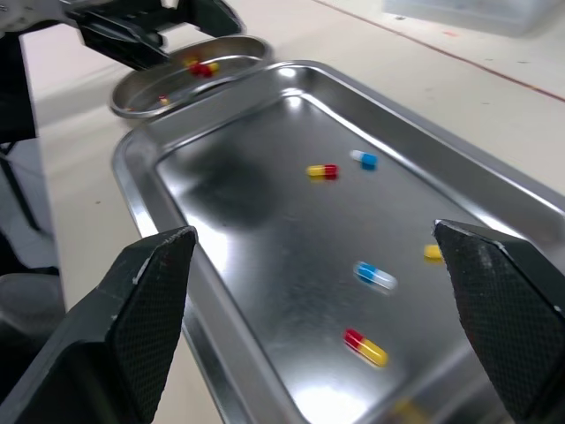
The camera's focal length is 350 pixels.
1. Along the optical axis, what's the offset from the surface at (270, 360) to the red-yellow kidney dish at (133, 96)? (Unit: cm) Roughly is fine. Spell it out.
twenty centimetres
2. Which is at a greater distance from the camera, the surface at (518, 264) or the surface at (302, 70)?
the surface at (302, 70)
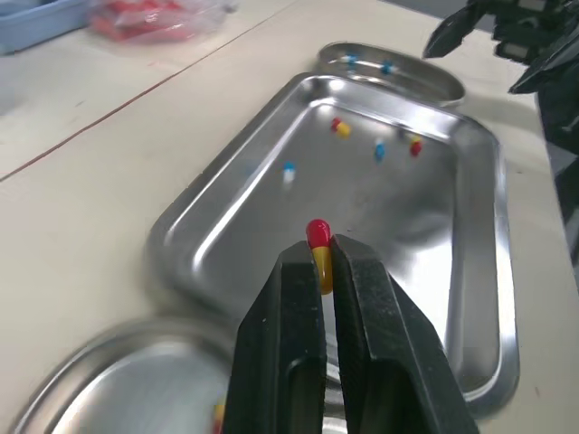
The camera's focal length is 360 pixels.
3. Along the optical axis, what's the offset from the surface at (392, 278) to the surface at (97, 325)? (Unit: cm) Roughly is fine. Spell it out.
ten centimetres
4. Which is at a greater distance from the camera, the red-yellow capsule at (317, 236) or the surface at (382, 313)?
the red-yellow capsule at (317, 236)
